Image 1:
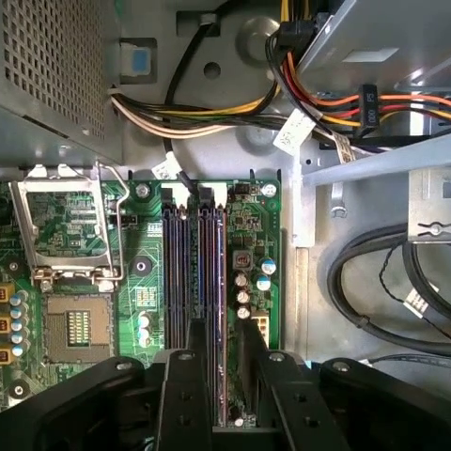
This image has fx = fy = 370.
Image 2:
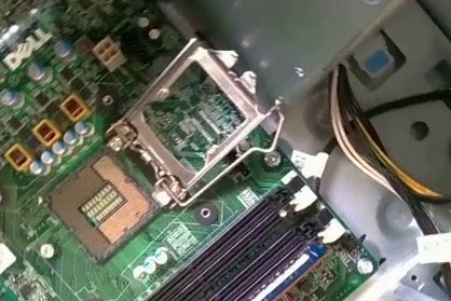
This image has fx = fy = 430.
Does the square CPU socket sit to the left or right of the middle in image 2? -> left
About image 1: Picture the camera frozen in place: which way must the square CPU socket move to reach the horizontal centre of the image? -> right
